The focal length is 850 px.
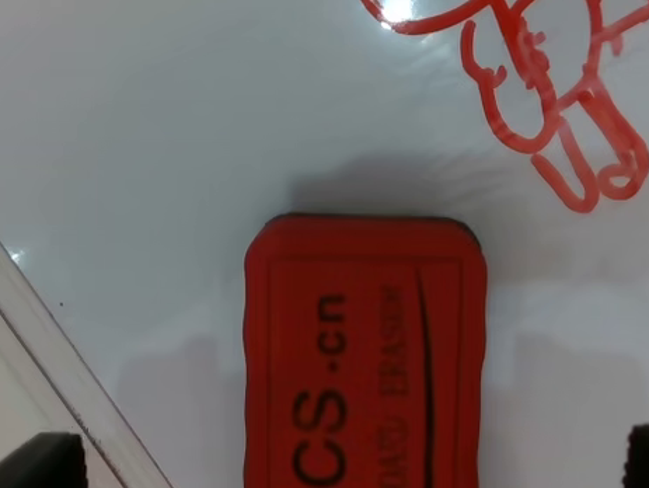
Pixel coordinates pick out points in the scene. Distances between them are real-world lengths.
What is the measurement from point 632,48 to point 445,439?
4.10 inches

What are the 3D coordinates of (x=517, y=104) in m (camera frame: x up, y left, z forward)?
(0.034, -0.048, 0.210)

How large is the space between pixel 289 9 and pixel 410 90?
36 mm

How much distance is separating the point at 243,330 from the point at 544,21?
4.08 inches

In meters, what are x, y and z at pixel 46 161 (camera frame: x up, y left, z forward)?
(0.021, 0.071, 0.220)

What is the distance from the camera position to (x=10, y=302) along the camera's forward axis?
0.23 metres

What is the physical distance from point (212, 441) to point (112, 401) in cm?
2.9

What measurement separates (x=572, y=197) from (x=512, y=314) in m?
0.03

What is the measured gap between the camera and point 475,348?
199 millimetres

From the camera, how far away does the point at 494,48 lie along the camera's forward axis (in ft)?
0.68

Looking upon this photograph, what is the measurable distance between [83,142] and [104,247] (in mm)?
28

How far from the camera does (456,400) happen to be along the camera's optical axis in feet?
0.66

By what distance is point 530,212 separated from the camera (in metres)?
0.21

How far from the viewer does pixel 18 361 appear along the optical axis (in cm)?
23.0

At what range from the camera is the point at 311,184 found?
0.22m

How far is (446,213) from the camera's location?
8.49 inches

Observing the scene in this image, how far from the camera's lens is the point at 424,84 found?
21.1 cm

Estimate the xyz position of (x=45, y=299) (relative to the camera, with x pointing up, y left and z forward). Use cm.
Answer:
(-1.5, 7.4, 22.6)
